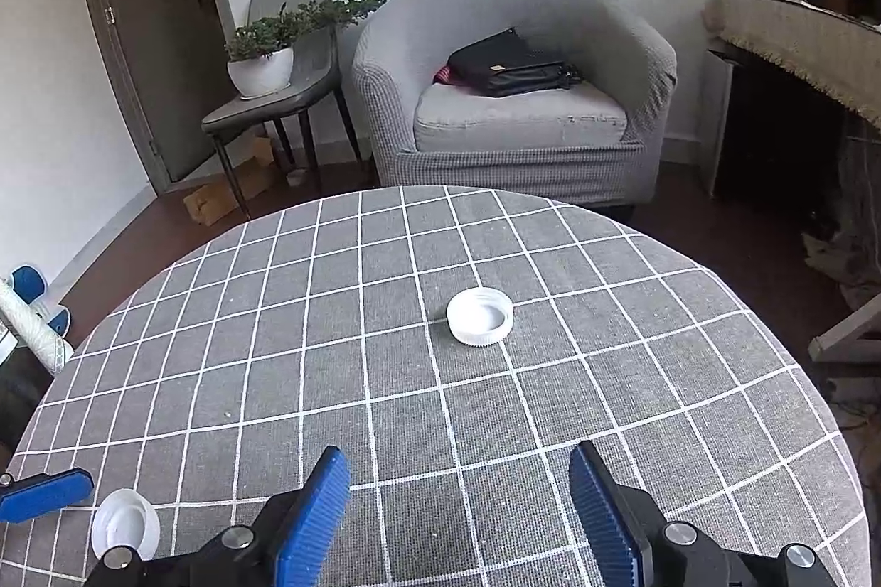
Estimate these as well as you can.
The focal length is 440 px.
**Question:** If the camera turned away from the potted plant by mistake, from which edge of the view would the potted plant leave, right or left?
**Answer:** left

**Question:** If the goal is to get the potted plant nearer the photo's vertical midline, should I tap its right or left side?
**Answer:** left

